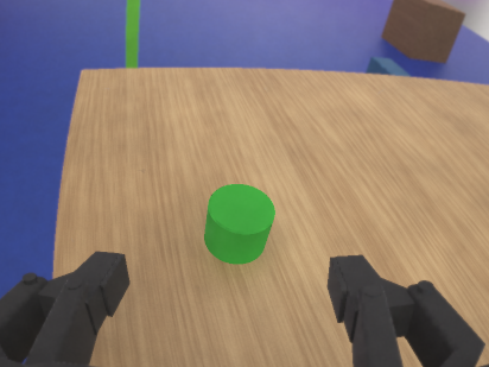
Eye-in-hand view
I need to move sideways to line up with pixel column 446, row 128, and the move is 0.191 m right.
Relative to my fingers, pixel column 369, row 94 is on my right.
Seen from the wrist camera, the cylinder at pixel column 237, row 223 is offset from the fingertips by 0.002 m right.
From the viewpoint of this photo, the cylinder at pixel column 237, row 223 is 0.149 m away.
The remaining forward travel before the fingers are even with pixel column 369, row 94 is 0.238 m.
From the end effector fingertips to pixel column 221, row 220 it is 0.042 m.
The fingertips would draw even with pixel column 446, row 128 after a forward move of 0.210 m.
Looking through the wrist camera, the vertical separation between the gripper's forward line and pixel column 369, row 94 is 0.036 m up.
